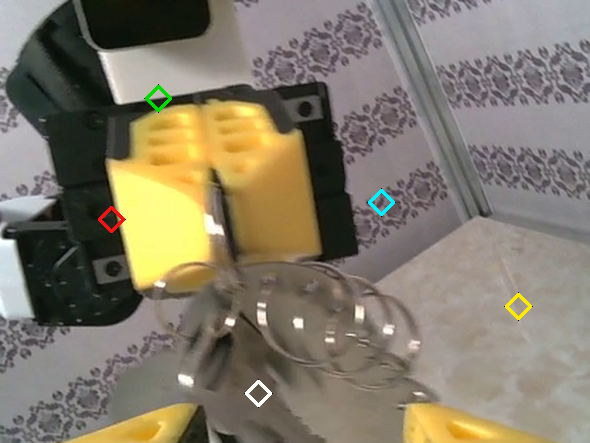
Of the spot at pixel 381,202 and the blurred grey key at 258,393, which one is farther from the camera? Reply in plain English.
Of the two, the blurred grey key at 258,393 and the spot at pixel 381,202, the farther is the spot at pixel 381,202.
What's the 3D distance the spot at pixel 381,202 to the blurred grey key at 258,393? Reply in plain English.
In the real scene, the spot at pixel 381,202 and the blurred grey key at 258,393 are separated by 78.7cm, point to point.
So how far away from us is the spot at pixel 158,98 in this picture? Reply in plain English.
In this image, the depth of the spot at pixel 158,98 is roughly 20.1cm.
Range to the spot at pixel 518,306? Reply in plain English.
From where the picture was taken, the spot at pixel 518,306 is about 62.9cm away.
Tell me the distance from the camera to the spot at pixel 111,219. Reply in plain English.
The camera sees the spot at pixel 111,219 at a depth of 19.6cm.
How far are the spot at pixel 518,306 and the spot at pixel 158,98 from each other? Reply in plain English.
The spot at pixel 518,306 and the spot at pixel 158,98 sit about 54.3cm from each other.
